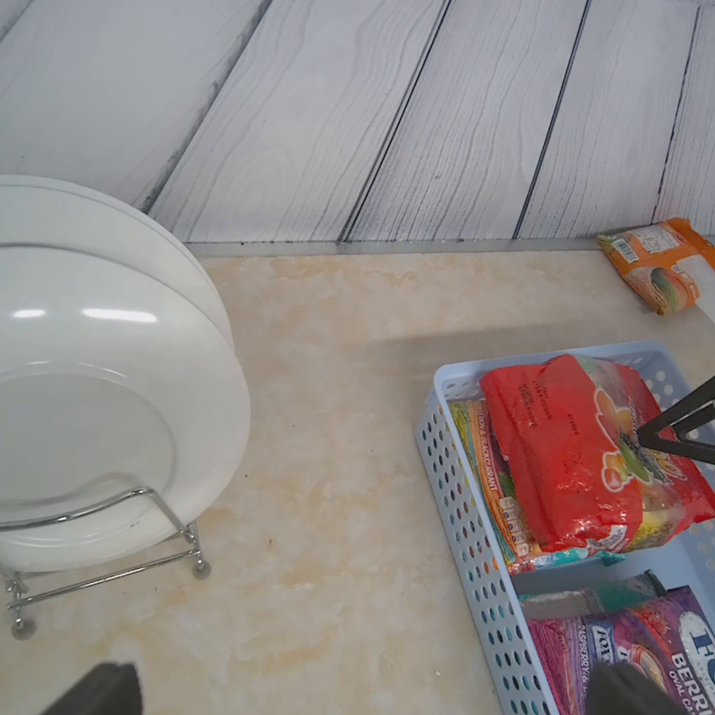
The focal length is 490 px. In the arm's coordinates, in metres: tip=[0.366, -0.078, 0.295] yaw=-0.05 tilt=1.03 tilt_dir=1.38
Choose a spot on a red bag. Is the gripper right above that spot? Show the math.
Red bag: pixel (576, 450)
Spot straight below the gripper: (256, 702)
Gap right in the picture ≈ 0.201 m
Gap up in the picture ≈ 0.142 m
Picture right, in the arm's axes = (cos(yaw), sin(yaw)) = (cos(-0.05), sin(-0.05)) = (0.999, -0.050)
Picture up, in the arm's axes = (-sin(yaw), cos(yaw)) = (0.050, 0.999)
Move = gap right × picture right + gap up × picture up = 0.201 × (0.999, -0.050) + 0.142 × (0.050, 0.999) = (0.208, 0.132) m
New position = tip + move = (0.366, -0.078) + (0.208, 0.132) = (0.574, 0.054) m
Distance to move = √(0.208² + 0.132²) = 0.246 m
Lined up (within 0.02 m)? 0.246 ≥ 0.02, so no
